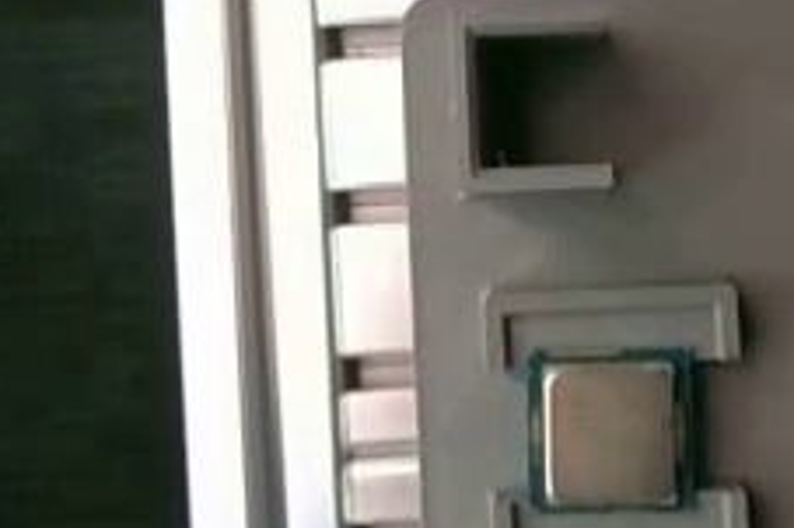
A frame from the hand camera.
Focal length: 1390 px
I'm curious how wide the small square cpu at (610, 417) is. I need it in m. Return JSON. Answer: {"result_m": 0.037}
